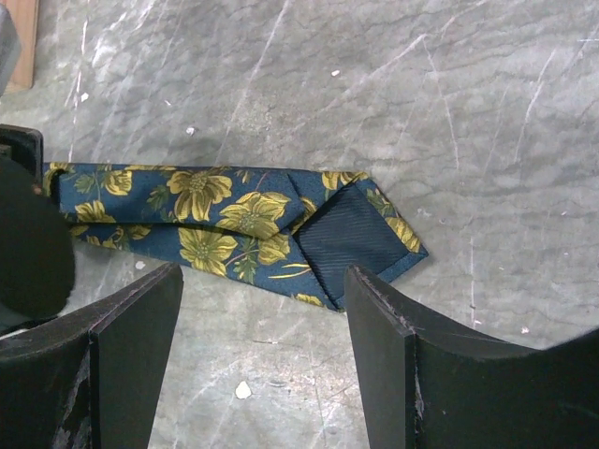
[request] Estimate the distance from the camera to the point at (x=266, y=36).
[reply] About 9.3 inches.
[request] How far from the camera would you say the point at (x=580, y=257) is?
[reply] About 6.7 inches.
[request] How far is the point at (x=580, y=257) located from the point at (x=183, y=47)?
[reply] About 9.8 inches.
